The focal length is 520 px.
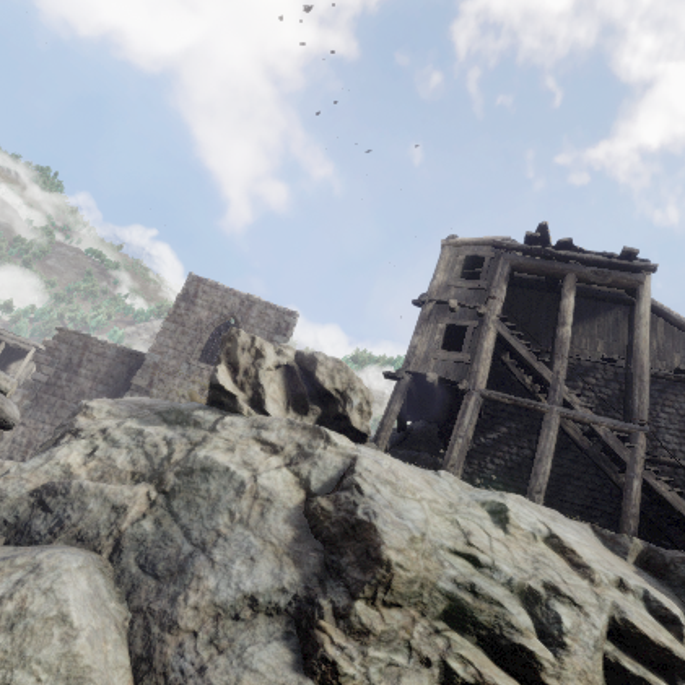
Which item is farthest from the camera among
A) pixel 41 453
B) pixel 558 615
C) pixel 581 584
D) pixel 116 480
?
pixel 41 453

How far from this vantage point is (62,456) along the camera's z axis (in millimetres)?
12449

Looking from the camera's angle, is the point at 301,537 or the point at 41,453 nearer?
the point at 301,537

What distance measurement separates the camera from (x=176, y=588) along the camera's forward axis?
28.9 feet

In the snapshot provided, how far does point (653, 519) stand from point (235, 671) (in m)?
12.7

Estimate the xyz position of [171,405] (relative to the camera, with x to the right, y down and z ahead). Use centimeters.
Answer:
(-440, 163, 1430)

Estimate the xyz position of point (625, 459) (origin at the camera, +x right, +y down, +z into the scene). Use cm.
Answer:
(775, 318, 1376)

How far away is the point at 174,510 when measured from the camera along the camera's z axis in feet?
33.8

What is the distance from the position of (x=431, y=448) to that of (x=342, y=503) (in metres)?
8.92

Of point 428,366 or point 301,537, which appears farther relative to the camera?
point 428,366

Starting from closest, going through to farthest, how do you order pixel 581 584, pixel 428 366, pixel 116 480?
pixel 581 584 < pixel 116 480 < pixel 428 366

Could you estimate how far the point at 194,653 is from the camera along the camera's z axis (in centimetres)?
799

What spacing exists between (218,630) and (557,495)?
11320mm

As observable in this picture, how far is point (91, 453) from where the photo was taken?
1243 cm

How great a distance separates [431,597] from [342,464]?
2.83 meters

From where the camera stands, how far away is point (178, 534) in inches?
385

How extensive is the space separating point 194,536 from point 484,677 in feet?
17.1

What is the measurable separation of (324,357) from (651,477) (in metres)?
9.25

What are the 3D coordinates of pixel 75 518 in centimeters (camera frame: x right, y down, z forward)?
(-498, 330, 1062)

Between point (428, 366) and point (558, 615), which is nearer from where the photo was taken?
point (558, 615)

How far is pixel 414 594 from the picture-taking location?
8.42m

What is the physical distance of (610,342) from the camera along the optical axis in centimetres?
1748

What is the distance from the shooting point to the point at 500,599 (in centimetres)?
848
